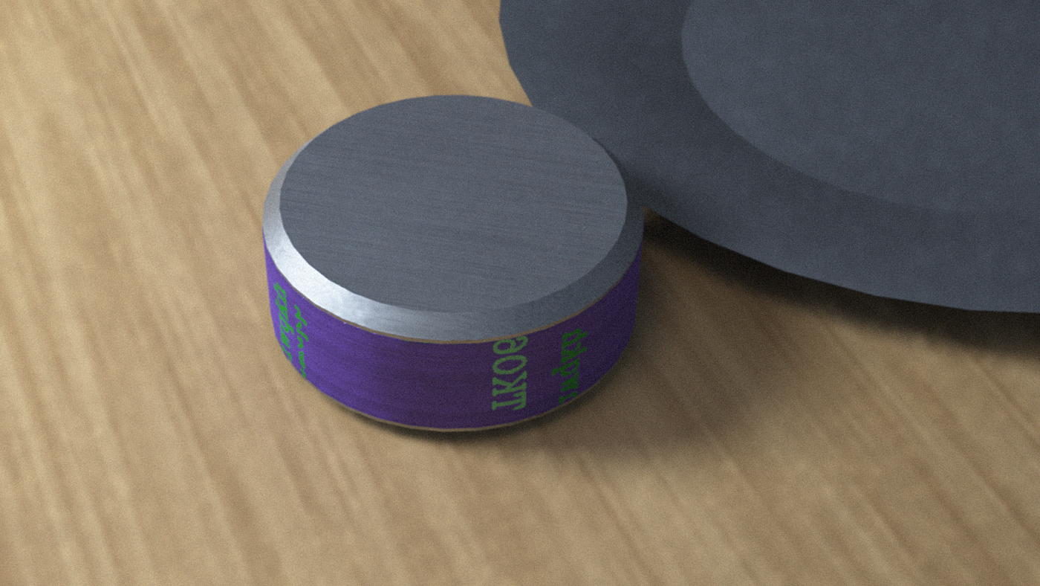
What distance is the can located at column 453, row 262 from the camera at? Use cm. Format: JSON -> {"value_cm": 36.9}
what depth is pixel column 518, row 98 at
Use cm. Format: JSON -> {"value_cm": 47.4}
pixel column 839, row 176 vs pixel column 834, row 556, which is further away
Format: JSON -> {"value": "pixel column 839, row 176"}
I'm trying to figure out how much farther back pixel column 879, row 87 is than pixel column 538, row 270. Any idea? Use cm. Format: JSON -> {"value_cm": 10.7}
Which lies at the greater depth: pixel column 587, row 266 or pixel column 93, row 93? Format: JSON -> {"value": "pixel column 93, row 93"}
